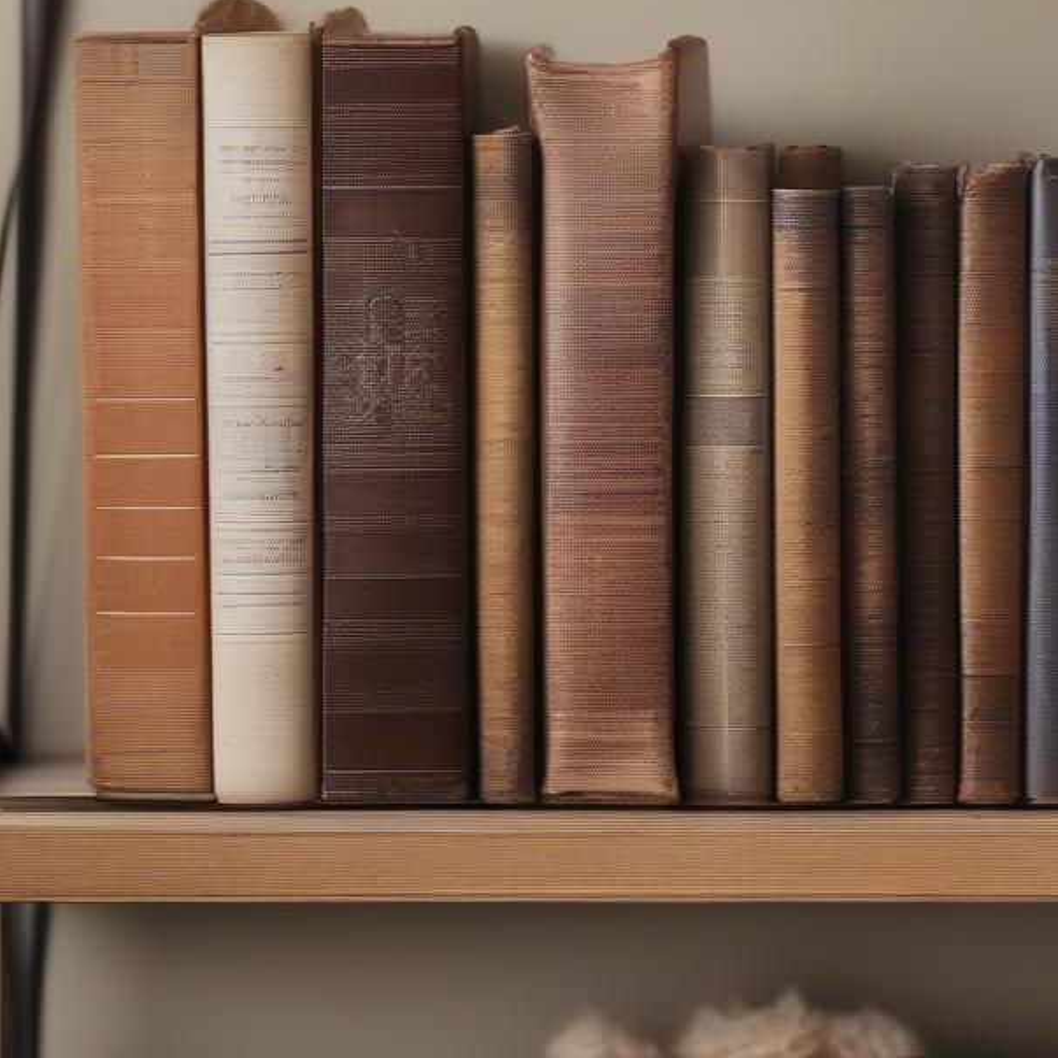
What's the camera depth reading for the cream colored book at 262,409? 37.6 inches
what is distance of the tan cloth book at 141,414 to the camera 37.7 inches
which of pixel 778,650 and pixel 760,53 does the camera see from farther away pixel 760,53
Estimate the camera's range to the lower wooden shelf at 634,850. 36.9 inches
camera to the brown leather book at 395,418 distance pls 37.6 inches
